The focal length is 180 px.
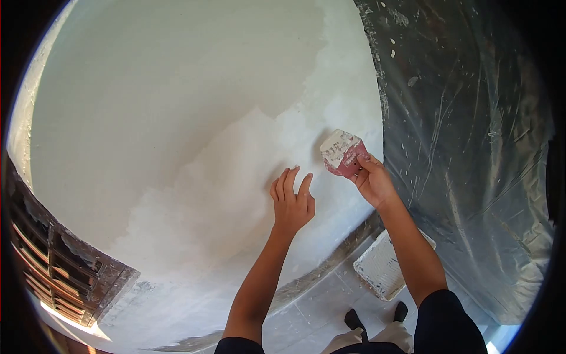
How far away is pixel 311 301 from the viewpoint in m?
1.130

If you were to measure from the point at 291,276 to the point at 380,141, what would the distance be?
2.448 ft

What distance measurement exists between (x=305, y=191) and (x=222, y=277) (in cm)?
42.5

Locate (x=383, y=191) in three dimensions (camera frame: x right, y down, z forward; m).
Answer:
(0.196, 0.019, 0.313)

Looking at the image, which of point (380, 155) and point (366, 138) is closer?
point (366, 138)

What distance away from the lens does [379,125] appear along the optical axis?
54.9 cm

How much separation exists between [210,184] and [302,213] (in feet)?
0.666

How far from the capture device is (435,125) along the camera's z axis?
358mm

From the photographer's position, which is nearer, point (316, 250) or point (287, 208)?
point (287, 208)

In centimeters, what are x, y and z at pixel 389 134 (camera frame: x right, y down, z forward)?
(39.3, -17.2, 56.9)

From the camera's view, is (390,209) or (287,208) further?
(287,208)

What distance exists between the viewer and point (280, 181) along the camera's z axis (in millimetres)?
363

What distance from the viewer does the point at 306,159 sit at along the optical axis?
45.5 centimetres

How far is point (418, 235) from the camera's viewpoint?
0.266 meters

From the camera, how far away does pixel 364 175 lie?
0.375 metres

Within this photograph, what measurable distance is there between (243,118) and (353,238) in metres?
0.995

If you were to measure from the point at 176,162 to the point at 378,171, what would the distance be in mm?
384

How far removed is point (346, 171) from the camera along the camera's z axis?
386mm

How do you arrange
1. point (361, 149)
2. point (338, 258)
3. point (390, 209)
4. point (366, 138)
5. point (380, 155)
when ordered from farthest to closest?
1. point (338, 258)
2. point (380, 155)
3. point (366, 138)
4. point (361, 149)
5. point (390, 209)

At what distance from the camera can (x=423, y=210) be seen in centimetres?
64.7

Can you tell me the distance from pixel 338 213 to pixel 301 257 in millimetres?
257

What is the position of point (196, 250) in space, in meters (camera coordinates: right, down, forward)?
(-0.223, 0.179, 0.407)

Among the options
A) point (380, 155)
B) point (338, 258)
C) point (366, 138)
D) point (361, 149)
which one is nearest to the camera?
point (361, 149)
